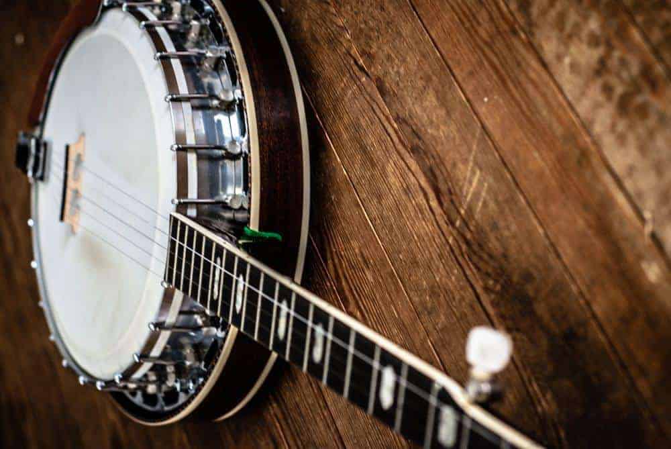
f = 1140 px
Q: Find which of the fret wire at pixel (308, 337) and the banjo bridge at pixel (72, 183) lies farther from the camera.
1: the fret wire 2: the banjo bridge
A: 2
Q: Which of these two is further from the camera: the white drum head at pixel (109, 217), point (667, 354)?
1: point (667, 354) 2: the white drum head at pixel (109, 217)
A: 2
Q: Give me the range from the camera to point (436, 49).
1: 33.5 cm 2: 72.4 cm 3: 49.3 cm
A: 2
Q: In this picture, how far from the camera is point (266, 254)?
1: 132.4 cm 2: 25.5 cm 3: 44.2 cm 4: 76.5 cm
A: 4
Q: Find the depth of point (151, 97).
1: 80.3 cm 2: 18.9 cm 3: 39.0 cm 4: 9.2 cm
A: 1
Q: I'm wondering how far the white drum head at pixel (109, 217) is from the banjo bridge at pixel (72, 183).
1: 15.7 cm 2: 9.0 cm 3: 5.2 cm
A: 2
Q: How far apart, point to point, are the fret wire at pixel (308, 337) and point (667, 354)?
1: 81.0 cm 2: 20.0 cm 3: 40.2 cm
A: 2
